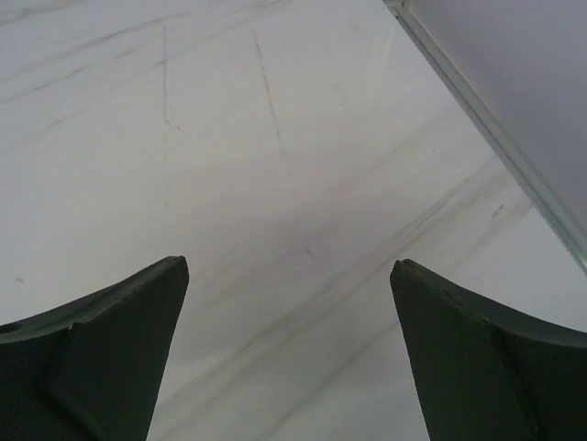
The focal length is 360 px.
[request] Assess if point (204,104) is at a larger distance from the camera than point (120,316). Reply YES or NO.
[reply] YES.
[request] Assess if point (548,296) is at a larger distance from the camera than point (435,329). Reply YES or NO.
[reply] YES.
[request] Assess if point (507,77) is at a larger distance from the camera than point (409,225). Reply YES or NO.
[reply] YES.
[request] I need to know if point (511,305) is closer than 100 millimetres to the camera. Reply YES or NO.
[reply] NO.
[request] Next, the distance between point (435,329) and point (507,77). (Unit: millimeters)
[reply] 319 millimetres.
[request] I'm wondering how far point (409,225) is from point (548,296). (Unit: millimeters)
[reply] 99 millimetres.
[request] Q: distance between point (511,305) and point (204,104)? (Unit: millimeters)
[reply] 285 millimetres.
